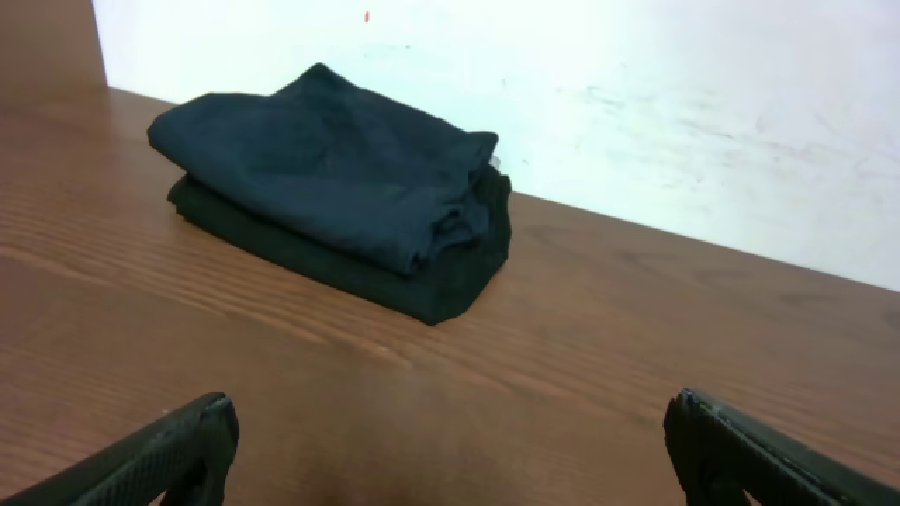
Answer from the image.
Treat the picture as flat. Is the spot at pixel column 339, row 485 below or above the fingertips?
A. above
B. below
B.
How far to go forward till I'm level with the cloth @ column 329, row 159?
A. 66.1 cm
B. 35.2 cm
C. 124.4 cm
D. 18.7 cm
B.
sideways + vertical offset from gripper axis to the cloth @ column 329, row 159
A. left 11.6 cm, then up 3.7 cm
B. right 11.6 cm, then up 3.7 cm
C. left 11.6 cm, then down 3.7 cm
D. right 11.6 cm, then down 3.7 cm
C.
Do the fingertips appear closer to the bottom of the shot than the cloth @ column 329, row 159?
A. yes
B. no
A.
